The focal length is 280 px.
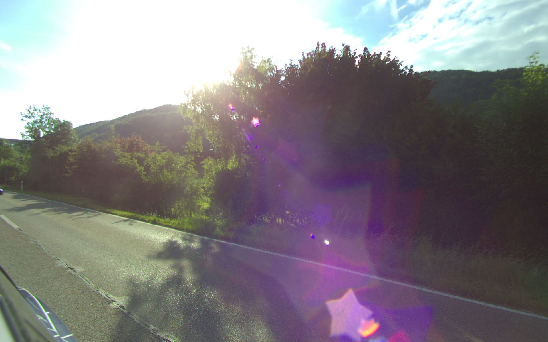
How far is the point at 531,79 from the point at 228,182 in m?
10.5

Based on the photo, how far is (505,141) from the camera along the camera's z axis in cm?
650

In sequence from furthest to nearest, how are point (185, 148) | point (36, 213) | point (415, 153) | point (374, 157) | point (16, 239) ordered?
point (185, 148) → point (36, 213) → point (374, 157) → point (415, 153) → point (16, 239)

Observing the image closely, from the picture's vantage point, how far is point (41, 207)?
564 inches

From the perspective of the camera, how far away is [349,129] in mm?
9666

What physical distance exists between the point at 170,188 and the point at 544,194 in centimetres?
1413

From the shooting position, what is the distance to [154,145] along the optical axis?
16.2 m

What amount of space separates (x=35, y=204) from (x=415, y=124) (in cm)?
1896

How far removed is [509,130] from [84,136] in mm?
24030

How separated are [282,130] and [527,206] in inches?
273

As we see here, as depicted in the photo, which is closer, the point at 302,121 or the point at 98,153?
the point at 302,121

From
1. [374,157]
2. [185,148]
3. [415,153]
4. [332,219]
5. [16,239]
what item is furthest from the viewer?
[185,148]

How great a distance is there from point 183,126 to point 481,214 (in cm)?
1543

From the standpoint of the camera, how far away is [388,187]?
834 centimetres

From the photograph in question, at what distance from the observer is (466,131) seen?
8.03 meters

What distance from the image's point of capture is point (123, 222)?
9404 millimetres

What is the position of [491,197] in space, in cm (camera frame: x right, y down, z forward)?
(561, 66, 721)

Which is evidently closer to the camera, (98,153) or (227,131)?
(227,131)

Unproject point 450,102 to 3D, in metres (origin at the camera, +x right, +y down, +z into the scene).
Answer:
(5.25, -1.92, 8.27)

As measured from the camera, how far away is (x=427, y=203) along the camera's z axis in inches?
318

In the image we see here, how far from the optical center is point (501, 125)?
7312 millimetres

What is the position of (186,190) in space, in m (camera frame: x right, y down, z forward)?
(-4.67, 1.15, 16.03)

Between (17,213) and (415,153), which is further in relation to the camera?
(17,213)
